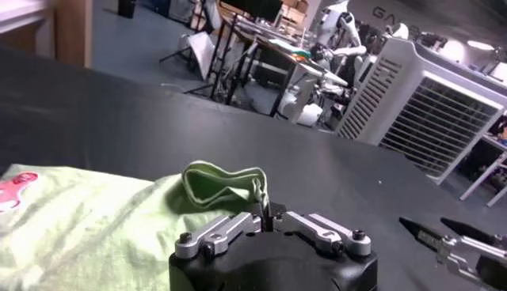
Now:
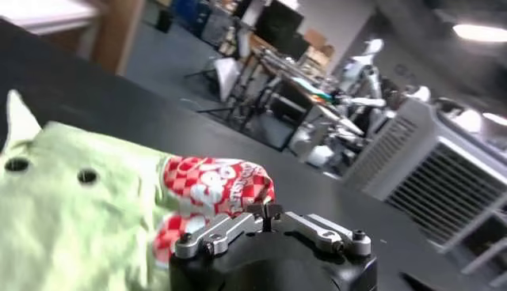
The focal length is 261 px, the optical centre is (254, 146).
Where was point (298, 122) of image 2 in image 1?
[283, 86]
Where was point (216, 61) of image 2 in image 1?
[189, 38]
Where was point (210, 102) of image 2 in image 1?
[191, 82]
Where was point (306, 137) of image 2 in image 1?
[294, 99]
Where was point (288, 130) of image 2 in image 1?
[275, 96]
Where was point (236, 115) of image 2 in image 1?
[220, 89]
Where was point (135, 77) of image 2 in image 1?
[108, 71]
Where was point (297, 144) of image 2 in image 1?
[286, 107]
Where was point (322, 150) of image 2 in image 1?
[311, 109]
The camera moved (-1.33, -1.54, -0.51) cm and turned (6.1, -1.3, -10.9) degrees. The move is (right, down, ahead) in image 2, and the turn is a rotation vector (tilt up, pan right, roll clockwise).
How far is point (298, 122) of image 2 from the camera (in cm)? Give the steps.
Same point in image 1: (283, 86)
Lens distortion: small
Without the rotation = (283, 86) rotated by (-6.1, 1.3, 10.9) degrees = (297, 121)
Shift in x = 297 - 298 = -1 px, too small to triangulate
Estimated depth ≈ 254.1 cm
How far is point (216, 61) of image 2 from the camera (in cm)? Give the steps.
Same point in image 1: (189, 38)
Lens distortion: small
Without the rotation = (189, 38) rotated by (-6.1, 1.3, 10.9) degrees = (216, 60)
Shift in y = 60 - 61 = -1 px, too small to triangulate
Estimated depth ≈ 311.3 cm
